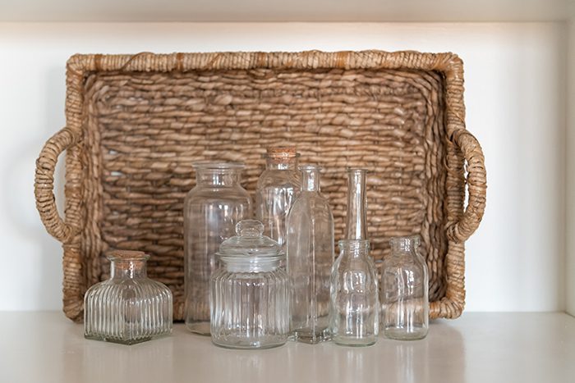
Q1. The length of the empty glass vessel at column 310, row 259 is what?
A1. 0.7 ft

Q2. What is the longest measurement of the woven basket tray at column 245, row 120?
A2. 1.8 ft

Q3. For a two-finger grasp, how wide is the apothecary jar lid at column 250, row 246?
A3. 0.2 ft

